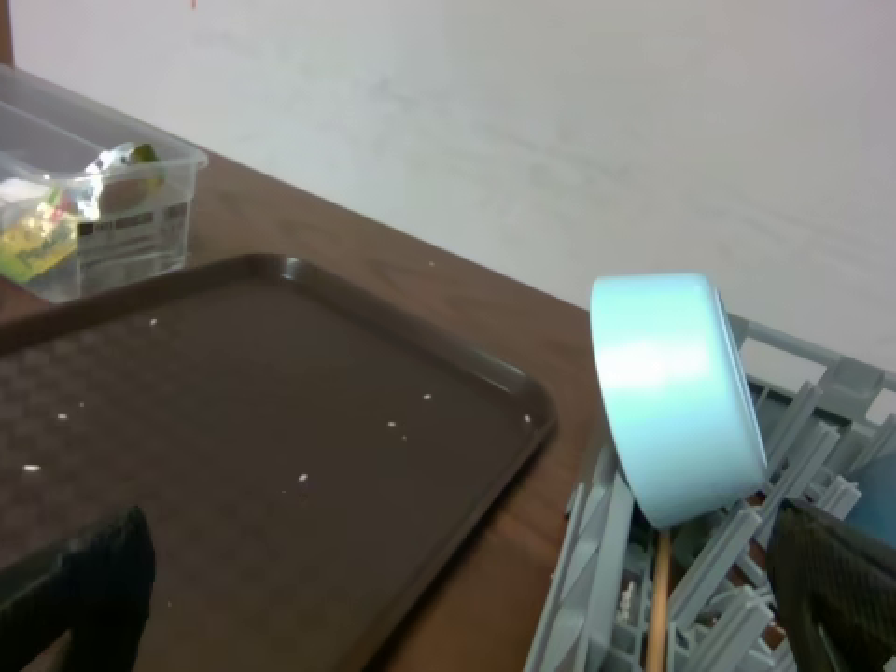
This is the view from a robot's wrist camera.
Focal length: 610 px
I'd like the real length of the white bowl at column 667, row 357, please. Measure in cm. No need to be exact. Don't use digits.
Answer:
ten centimetres
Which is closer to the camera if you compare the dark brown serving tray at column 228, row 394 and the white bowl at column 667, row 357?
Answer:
the white bowl
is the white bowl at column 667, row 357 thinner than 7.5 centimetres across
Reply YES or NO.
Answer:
YES
